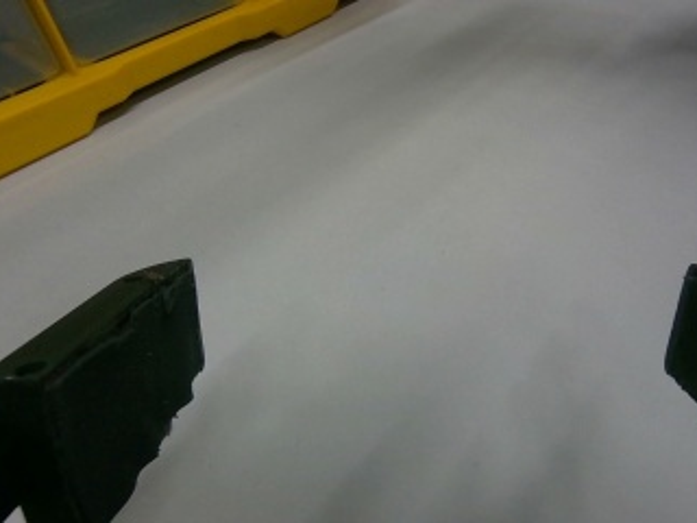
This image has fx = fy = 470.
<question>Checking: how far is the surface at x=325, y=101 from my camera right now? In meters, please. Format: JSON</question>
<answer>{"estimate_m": 0.265}</answer>
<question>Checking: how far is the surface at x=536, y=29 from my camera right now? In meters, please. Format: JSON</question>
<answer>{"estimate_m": 0.317}</answer>
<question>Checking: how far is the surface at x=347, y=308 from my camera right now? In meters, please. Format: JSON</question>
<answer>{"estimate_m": 0.169}</answer>
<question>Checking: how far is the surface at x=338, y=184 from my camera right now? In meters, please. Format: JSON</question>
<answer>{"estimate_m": 0.216}</answer>
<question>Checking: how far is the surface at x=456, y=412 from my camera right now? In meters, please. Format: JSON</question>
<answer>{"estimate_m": 0.140}</answer>
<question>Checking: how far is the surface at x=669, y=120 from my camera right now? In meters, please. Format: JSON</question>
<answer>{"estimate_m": 0.236}</answer>
